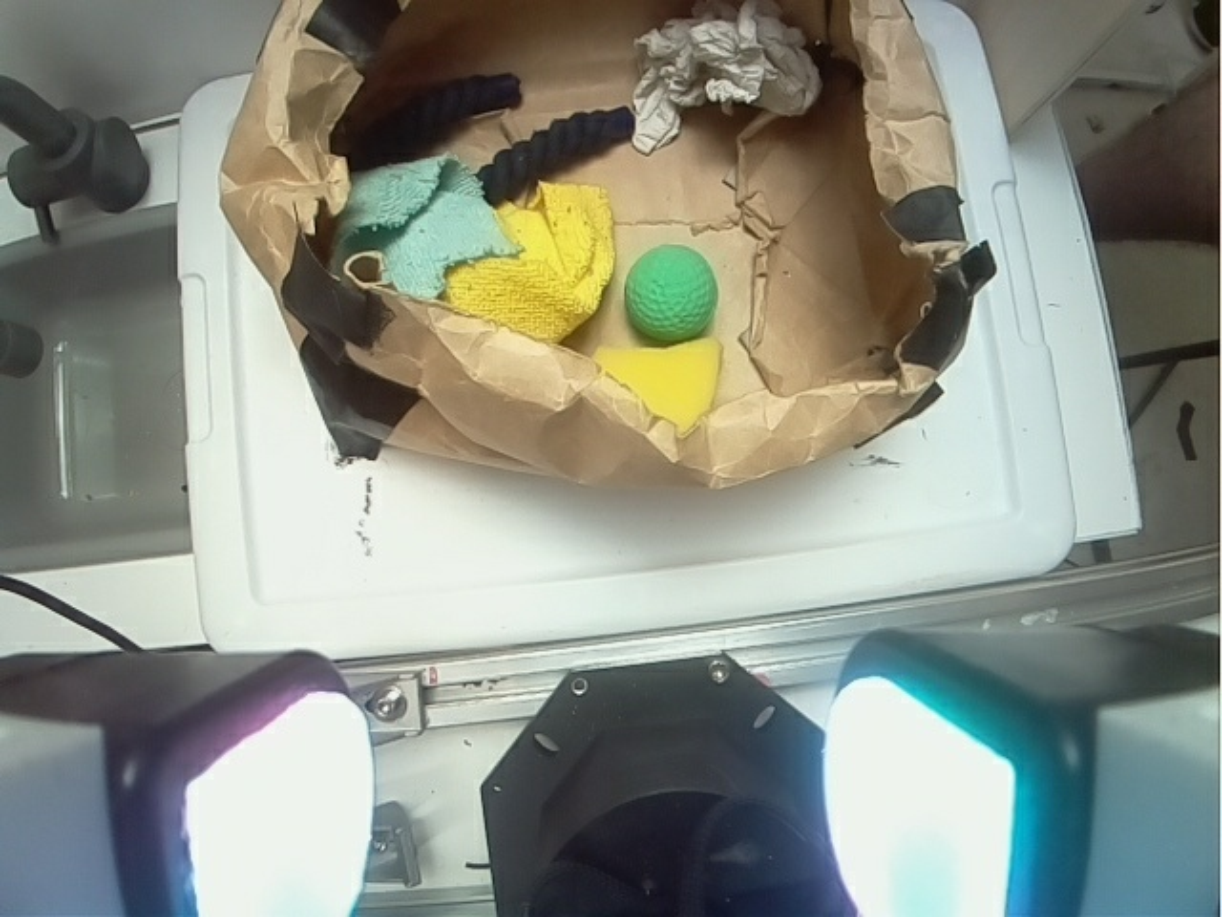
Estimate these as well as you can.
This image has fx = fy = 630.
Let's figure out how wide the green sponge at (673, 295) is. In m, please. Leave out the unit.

0.04

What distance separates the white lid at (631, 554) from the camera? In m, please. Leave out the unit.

0.28

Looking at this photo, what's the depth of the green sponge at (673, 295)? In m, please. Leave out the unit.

0.26

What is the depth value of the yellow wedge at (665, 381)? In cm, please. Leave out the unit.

26

